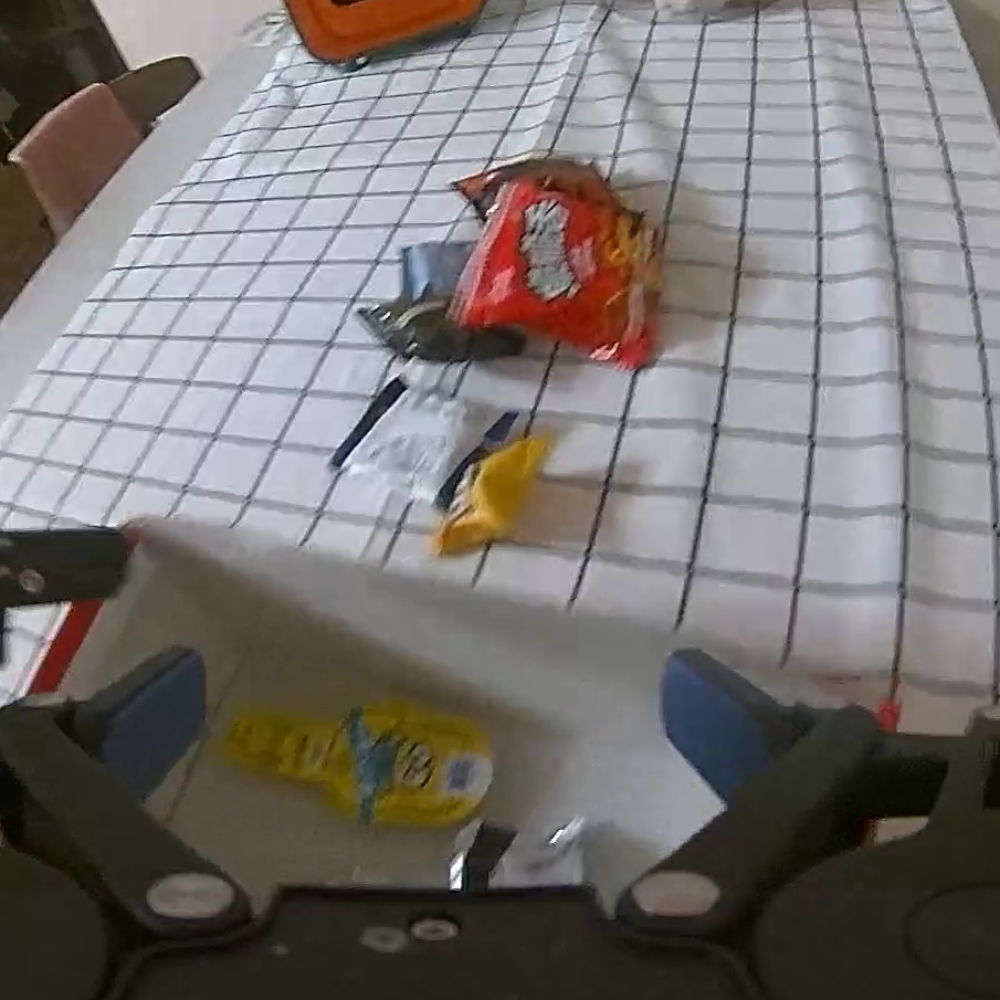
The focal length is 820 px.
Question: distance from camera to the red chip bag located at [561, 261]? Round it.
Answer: About 0.42m

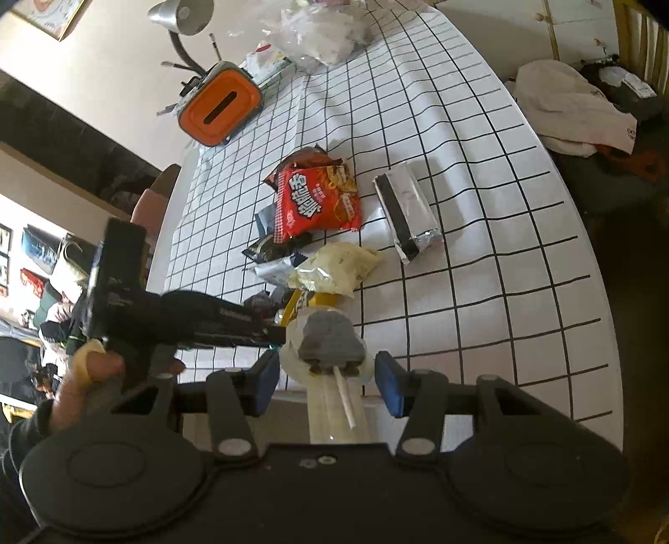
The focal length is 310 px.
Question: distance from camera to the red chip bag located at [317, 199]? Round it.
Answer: About 0.35m

